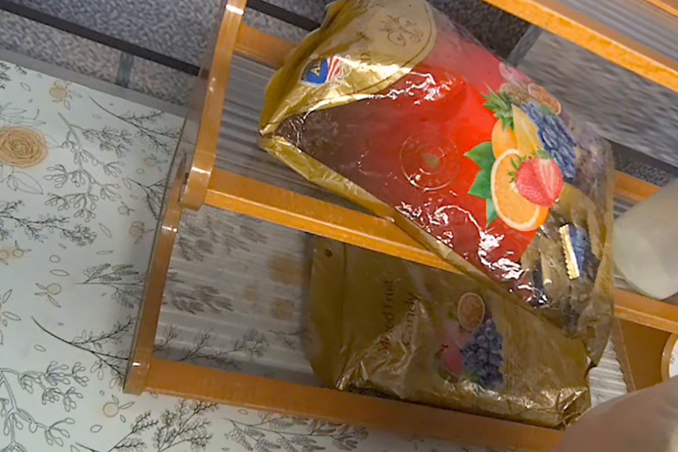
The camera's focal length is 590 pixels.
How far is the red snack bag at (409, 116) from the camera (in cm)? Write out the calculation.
Physical size ≈ 22.1 cm
Edges: (299, 46), (609, 245)
Apparent size = √((609 − 299)² + (245 − 46)²) = 368 px
Distance = focal length × physical size / apparent size = 590 × 22.1 / 368 = 35.4 cm
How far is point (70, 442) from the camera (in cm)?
36.1
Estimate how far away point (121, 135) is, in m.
0.508
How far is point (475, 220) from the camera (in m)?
0.334
